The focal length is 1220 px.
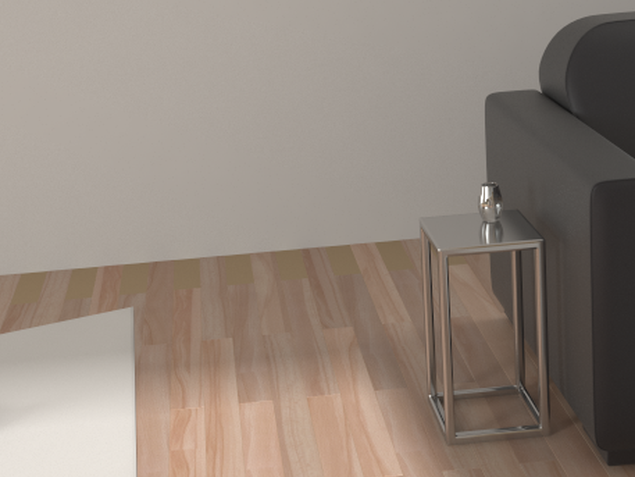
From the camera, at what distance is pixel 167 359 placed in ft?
11.2

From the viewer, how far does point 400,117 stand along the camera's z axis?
410cm

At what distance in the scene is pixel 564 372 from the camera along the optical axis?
9.40 feet

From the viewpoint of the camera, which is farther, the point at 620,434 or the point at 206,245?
the point at 206,245

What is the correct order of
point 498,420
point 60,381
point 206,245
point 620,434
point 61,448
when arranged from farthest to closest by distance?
1. point 206,245
2. point 498,420
3. point 620,434
4. point 60,381
5. point 61,448

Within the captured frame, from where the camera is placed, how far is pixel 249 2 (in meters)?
3.92

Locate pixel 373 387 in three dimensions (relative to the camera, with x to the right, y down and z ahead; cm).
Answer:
(14, 37, 318)

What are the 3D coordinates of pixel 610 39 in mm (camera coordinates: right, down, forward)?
(759, -515, 3161)

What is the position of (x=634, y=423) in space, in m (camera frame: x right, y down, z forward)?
(0.66, 0.38, 2.68)

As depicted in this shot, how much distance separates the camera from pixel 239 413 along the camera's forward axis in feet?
10.1

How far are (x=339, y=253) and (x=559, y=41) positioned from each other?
3.89 ft

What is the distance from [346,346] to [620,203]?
111 cm

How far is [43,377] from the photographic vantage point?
1.67m

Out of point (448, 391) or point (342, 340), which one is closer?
point (448, 391)

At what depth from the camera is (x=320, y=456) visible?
2.86m

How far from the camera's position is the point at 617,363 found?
263 centimetres

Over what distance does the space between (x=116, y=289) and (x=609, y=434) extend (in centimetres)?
178

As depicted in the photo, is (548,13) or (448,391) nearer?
(448,391)

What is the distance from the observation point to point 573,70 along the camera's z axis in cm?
313

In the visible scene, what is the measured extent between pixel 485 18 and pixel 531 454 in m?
1.69

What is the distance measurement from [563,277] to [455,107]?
4.67ft

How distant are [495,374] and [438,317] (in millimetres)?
401

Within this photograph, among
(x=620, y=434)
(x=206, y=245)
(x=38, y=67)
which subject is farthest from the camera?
(x=206, y=245)
